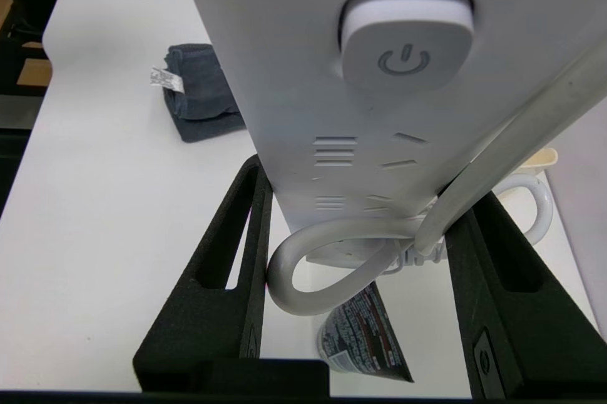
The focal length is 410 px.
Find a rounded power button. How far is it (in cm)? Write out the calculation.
Pixel: (407, 26)
Opposite edges: (341, 40), (472, 40)
Apparent size = 472 - 341 = 131 px
Real size ≈ 1.8 cm
Distance from the camera = focal length * real size / apparent size = 410 * 1.8 / 131 = 5.6 cm
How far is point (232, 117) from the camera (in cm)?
42.1
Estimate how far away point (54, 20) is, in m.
0.473
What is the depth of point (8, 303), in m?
0.332
